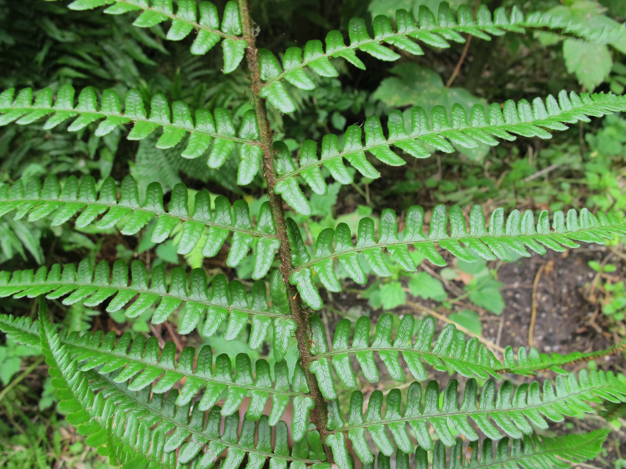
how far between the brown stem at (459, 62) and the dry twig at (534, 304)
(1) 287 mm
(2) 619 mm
(1)
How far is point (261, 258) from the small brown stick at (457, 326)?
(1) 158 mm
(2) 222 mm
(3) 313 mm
(3)
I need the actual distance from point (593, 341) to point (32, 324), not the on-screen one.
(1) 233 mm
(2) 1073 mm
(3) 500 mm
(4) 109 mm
(3)
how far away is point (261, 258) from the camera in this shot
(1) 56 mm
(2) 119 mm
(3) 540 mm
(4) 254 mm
(4)
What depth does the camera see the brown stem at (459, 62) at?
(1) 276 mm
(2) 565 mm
(2)
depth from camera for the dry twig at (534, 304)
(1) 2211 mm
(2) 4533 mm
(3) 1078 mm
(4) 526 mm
(4)
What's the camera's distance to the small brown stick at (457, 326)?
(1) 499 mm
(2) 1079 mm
(1)
